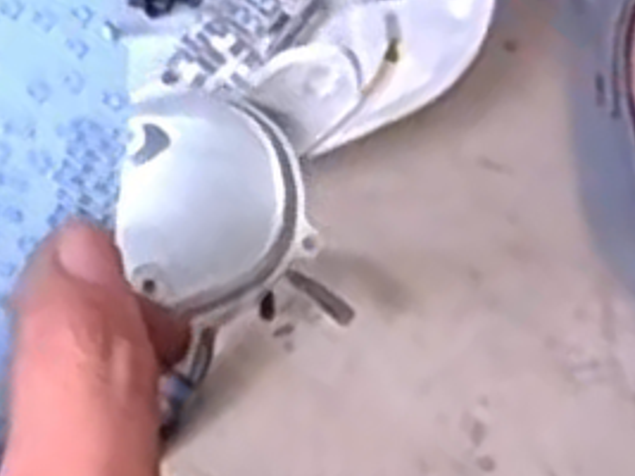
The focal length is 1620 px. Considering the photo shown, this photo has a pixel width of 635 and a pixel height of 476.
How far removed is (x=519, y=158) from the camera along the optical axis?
788 millimetres

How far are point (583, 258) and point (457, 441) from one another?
10.8 centimetres

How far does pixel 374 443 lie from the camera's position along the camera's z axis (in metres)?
0.749

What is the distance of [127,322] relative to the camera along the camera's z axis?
234 millimetres

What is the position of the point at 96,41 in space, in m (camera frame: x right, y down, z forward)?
(-0.036, -0.031, 0.257)

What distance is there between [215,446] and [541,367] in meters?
0.154

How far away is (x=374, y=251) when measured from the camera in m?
0.759

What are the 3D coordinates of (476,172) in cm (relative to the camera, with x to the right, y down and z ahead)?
(7.5, -3.1, 77.5)

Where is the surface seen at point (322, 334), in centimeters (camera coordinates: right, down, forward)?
(0.2, 4.5, 76.0)

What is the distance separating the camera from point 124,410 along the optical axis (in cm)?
22.0

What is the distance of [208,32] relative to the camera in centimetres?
77.0

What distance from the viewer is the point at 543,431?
2.474 ft

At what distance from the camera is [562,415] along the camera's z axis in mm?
757

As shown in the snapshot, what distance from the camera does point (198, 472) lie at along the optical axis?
2.439ft
